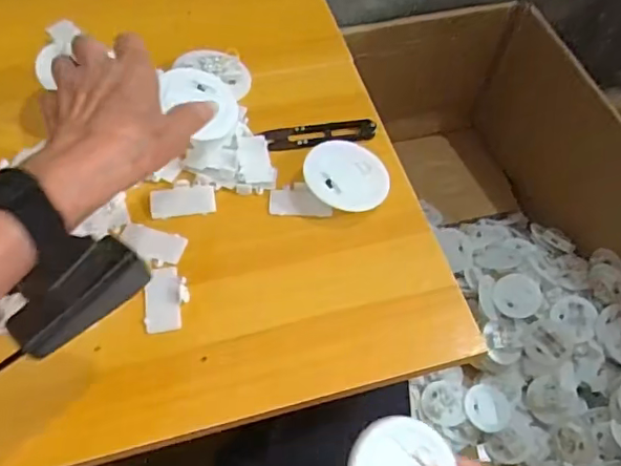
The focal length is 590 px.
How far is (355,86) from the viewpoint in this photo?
20.45 inches

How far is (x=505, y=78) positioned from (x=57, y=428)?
35.42 inches

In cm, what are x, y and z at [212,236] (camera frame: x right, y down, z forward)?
(-7.2, 0.3, 43.0)

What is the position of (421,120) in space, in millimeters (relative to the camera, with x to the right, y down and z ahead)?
(221, -225, 1170)

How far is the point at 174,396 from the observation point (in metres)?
0.374

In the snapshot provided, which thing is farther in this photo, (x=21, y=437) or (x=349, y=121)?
(x=349, y=121)

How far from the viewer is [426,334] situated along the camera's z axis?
1.268ft

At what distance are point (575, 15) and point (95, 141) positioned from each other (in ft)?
2.909

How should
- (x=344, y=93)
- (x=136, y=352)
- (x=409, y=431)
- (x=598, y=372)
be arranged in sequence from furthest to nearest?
(x=598, y=372) > (x=344, y=93) > (x=136, y=352) > (x=409, y=431)

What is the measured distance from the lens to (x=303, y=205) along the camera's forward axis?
45.0 cm

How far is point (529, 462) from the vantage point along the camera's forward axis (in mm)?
805

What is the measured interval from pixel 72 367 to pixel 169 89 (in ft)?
0.723

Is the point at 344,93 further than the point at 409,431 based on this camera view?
Yes

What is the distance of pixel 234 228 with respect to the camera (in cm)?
43.5

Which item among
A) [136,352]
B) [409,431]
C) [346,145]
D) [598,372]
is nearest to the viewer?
[409,431]

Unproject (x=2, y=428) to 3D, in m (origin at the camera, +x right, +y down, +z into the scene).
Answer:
(-0.184, 0.117, 0.349)

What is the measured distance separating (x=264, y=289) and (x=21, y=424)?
0.171 meters

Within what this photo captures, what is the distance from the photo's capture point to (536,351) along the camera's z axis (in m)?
0.848

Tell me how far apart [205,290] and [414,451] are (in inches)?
6.84

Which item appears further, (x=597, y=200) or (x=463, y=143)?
(x=463, y=143)

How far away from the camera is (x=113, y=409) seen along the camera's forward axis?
0.368 metres

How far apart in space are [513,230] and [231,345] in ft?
2.332

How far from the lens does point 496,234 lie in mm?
956
